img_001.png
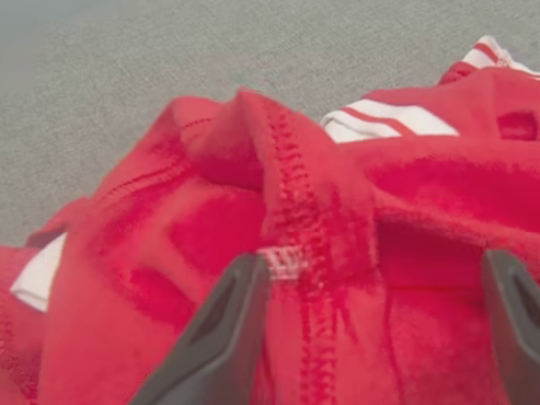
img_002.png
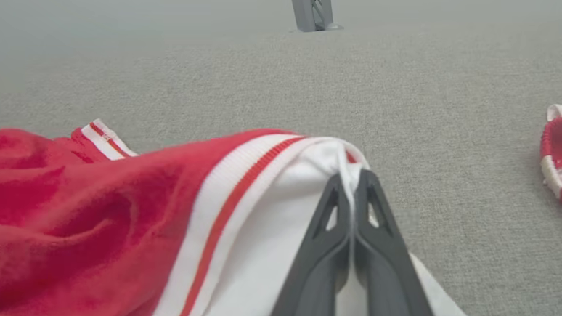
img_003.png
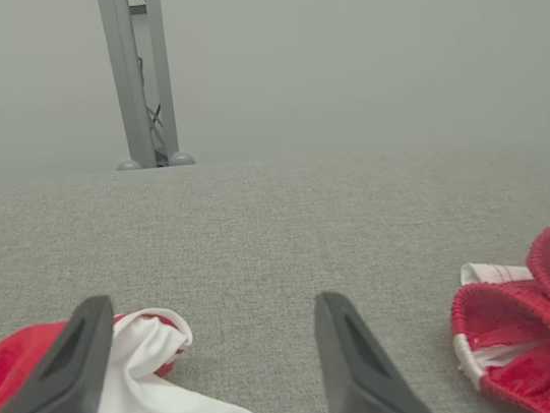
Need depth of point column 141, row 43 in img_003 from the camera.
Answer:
The camera is 0.664m from point column 141, row 43 in img_003.
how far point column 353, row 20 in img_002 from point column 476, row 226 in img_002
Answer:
It comes to 0.597m.
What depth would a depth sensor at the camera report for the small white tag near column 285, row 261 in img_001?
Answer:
0.107m.
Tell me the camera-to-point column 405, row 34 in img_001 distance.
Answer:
Roughly 0.265m from the viewpoint.
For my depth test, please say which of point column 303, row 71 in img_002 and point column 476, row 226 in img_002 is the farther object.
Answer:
I'd go with point column 303, row 71 in img_002.
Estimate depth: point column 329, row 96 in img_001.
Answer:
It's about 0.242m away.
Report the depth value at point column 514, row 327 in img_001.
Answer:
Around 0.078m.
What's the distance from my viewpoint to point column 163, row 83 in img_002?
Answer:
Approximately 0.353m.
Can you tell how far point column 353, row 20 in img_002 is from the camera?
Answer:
It's about 0.690m away.
